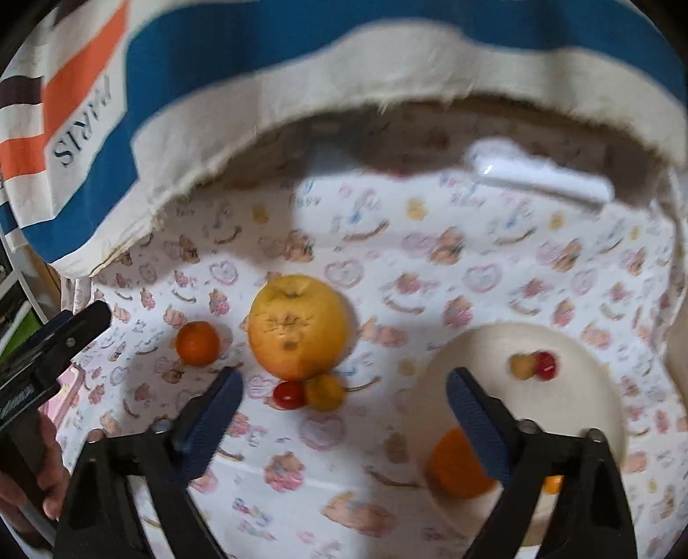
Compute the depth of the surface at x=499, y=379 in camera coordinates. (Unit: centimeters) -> The camera is 19.2 centimeters from the surface at x=499, y=379.
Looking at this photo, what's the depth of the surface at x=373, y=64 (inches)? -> It's 4.4 inches away.
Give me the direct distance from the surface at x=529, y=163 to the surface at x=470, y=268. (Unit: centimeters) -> They're about 11.1 centimeters apart.
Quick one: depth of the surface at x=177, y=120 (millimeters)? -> Approximately 103 millimeters.
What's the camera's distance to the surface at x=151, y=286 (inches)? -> It's 12.1 inches away.
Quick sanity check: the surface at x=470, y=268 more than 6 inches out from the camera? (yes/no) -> Yes.
